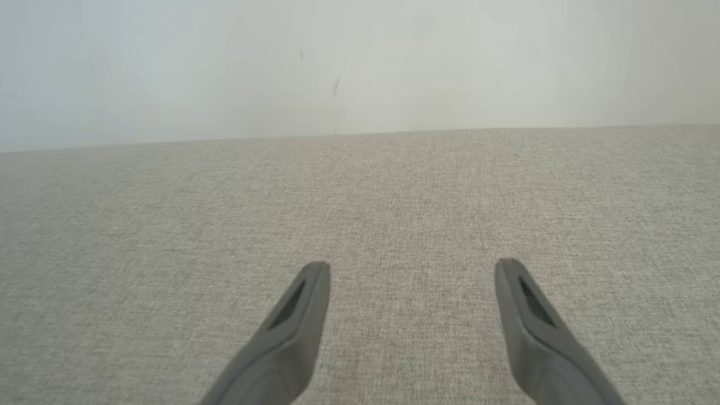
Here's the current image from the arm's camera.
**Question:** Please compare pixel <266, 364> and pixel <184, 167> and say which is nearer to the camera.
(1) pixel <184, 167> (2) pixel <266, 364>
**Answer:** (2) pixel <266, 364>

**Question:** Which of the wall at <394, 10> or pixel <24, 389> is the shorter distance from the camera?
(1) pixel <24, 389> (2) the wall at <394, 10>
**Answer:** (1) pixel <24, 389>

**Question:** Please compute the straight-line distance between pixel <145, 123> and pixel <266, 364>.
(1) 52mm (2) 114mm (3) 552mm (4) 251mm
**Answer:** (3) 552mm

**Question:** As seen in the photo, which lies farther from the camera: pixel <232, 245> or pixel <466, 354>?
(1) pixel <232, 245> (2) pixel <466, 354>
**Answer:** (1) pixel <232, 245>

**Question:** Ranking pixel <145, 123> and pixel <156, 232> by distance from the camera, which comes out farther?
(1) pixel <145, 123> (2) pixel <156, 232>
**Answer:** (1) pixel <145, 123>

